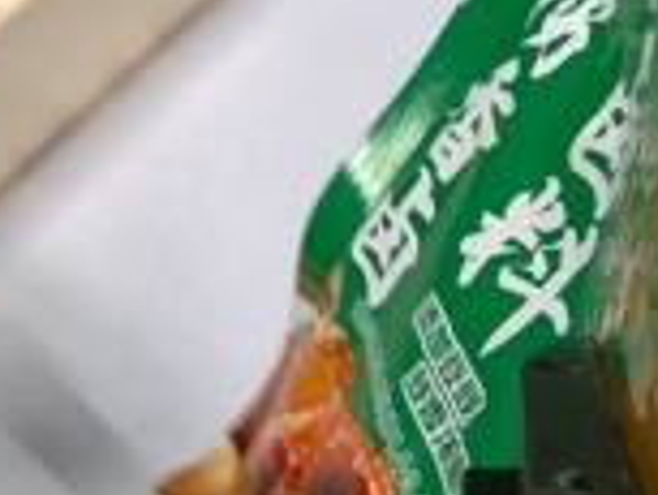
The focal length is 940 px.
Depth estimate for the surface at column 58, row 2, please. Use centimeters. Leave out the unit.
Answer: 37
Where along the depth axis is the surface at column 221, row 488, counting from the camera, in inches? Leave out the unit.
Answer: 10
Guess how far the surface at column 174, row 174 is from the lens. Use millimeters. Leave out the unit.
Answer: 346
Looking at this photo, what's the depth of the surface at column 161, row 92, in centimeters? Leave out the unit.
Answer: 38
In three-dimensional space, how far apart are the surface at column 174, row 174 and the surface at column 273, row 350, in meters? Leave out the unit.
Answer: 0.10
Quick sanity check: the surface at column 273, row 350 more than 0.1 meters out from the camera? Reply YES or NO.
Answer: YES.
